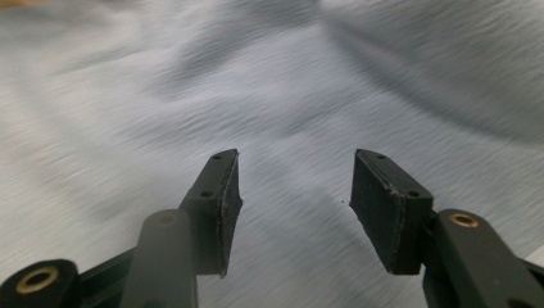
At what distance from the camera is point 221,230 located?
7.4 cm

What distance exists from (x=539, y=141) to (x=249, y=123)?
0.161 metres

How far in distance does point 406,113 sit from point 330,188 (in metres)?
0.069

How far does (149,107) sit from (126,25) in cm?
10.2

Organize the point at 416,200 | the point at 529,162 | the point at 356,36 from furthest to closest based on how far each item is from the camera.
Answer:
the point at 356,36 → the point at 529,162 → the point at 416,200

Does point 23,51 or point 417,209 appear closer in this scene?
point 417,209

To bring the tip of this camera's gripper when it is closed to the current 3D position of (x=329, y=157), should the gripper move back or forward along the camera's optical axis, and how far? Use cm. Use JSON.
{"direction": "forward", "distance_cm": 4.7}

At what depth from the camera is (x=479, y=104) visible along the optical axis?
0.166 meters

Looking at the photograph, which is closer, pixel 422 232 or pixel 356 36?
pixel 422 232

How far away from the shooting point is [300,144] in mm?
165

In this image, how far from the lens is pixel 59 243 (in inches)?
5.93

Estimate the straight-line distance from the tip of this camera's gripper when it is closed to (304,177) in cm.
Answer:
4.4

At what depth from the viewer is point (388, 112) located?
171 mm

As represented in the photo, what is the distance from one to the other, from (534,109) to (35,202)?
0.977 ft

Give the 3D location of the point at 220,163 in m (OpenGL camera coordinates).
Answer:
(-0.017, -0.003, -0.092)

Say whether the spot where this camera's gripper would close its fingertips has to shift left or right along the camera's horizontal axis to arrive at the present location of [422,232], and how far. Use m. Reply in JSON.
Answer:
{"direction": "right", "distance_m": 0.030}

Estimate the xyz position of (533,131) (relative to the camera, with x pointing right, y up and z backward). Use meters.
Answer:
(0.145, 0.012, -0.153)

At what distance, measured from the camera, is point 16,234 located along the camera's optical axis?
15.6 centimetres

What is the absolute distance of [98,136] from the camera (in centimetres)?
18.5

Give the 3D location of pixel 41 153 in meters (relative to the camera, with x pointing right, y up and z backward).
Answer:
(-0.153, 0.000, -0.184)

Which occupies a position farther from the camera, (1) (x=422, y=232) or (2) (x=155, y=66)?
(2) (x=155, y=66)

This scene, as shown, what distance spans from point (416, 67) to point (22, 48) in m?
0.322

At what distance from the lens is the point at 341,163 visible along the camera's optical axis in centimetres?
15.6

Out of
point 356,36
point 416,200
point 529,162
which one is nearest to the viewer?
point 416,200

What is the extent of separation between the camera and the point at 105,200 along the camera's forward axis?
0.161m

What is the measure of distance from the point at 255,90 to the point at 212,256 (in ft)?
0.442

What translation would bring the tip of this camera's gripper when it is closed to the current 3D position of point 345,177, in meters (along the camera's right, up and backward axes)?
(0.032, -0.007, -0.040)
